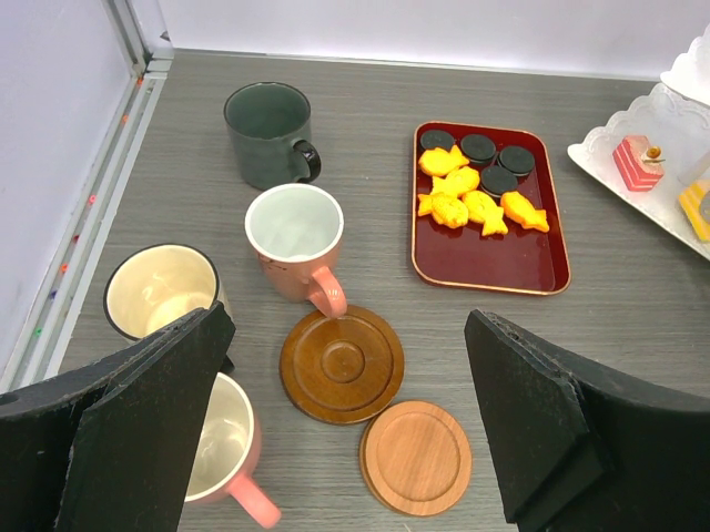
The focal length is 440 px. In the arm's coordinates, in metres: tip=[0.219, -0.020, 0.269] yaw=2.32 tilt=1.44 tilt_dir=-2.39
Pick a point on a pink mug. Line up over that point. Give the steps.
Pink mug: at (294, 218)
Going straight down, the gripper lands at: (334, 452)
Error right in the image ≈ -0.043 m
Error up in the image ≈ 0.194 m
Image right, in the arm's axes = (cos(yaw), sin(yaw)) = (cos(2.32), sin(2.32)) = (-0.681, 0.732)
Image up, in the arm's axes = (-sin(yaw), cos(yaw)) = (-0.732, -0.681)
Move = error right * image right + error up * image up = -0.043 * (-0.681, 0.732) + 0.194 * (-0.732, -0.681) = (-0.113, -0.164) m
Target = tip + move = (0.219, -0.020) + (-0.113, -0.164) = (0.106, -0.184) m
Distance to move = sqrt((-0.113)^2 + (-0.164)^2) = 0.199 m
Lined up before moving (within 0.02 m)? 0.199 >= 0.02, so no
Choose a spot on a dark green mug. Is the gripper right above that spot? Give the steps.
Dark green mug: at (267, 115)
Going straight down, the gripper lands at: (334, 452)
Error right in the image ≈ -0.085 m
Error up in the image ≈ 0.348 m
Image right, in the arm's axes = (cos(yaw), sin(yaw)) = (cos(2.32), sin(2.32)) = (-0.681, 0.732)
Image up, in the arm's axes = (-sin(yaw), cos(yaw)) = (-0.732, -0.681)
Move = error right * image right + error up * image up = -0.085 * (-0.681, 0.732) + 0.348 * (-0.732, -0.681) = (-0.197, -0.299) m
Target = tip + move = (0.219, -0.020) + (-0.197, -0.299) = (0.022, -0.319) m
Distance to move = sqrt((-0.197)^2 + (-0.299)^2) = 0.358 m
Lined up (within 0.02 m)? 0.358 >= 0.02, so no
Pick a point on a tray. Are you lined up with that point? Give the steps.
Tray: at (526, 261)
Going straight down, the gripper lands at: (334, 452)
Error right in the image ≈ 0.204 m
Error up in the image ≈ 0.196 m
Image right, in the arm's axes = (cos(yaw), sin(yaw)) = (cos(2.32), sin(2.32)) = (-0.681, 0.732)
Image up, in the arm's axes = (-sin(yaw), cos(yaw)) = (-0.732, -0.681)
Move = error right * image right + error up * image up = 0.204 * (-0.681, 0.732) + 0.196 * (-0.732, -0.681) = (-0.282, 0.016) m
Target = tip + move = (0.219, -0.020) + (-0.282, 0.016) = (-0.063, -0.004) m
Distance to move = sqrt((-0.282)^2 + 0.016^2) = 0.282 m
Lined up (within 0.02 m)? 0.282 >= 0.02, so no
